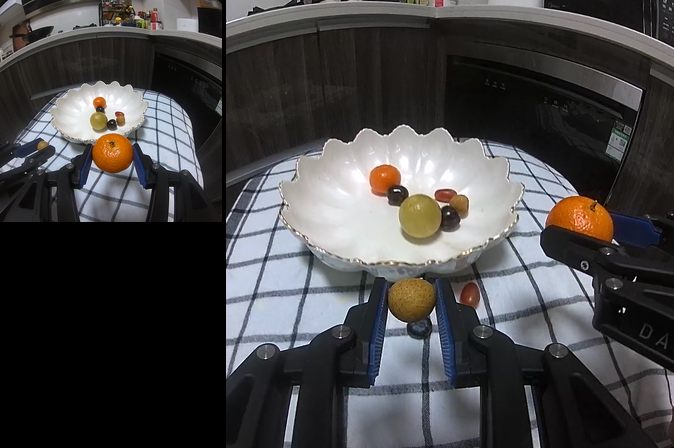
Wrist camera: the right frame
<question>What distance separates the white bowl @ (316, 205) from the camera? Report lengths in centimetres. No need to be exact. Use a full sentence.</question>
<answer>In camera coordinates, the white bowl @ (316, 205) has a depth of 28 cm.</answer>
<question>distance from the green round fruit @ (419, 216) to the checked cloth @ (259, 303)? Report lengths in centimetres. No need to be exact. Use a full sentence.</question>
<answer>Going straight from the green round fruit @ (419, 216) to the checked cloth @ (259, 303) covers 19 cm.</answer>
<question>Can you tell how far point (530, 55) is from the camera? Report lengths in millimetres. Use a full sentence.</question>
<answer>The distance from the camera to point (530, 55) is 489 mm.</answer>
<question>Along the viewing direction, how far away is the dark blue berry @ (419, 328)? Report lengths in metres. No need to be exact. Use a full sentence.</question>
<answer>Relative to the camera, the dark blue berry @ (419, 328) sits at a depth of 0.20 m.</answer>
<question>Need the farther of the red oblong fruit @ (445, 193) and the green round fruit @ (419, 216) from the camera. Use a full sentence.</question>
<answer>When the red oblong fruit @ (445, 193) and the green round fruit @ (419, 216) are compared by camera distance, the farther is the red oblong fruit.</answer>
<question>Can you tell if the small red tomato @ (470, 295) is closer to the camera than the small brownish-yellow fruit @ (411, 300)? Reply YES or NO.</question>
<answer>NO</answer>
